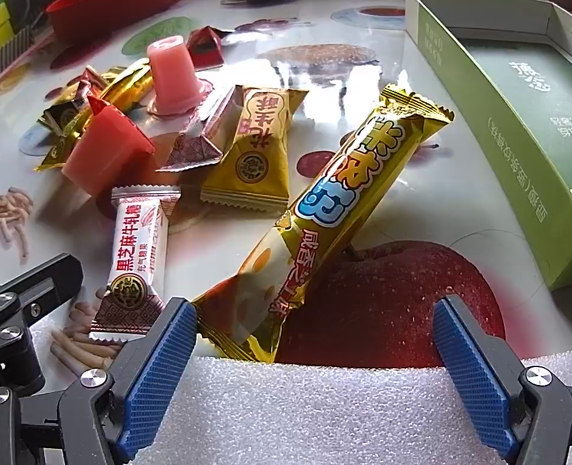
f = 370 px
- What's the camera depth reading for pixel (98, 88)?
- 8.9 inches
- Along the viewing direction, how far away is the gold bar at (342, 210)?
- 4.9 inches
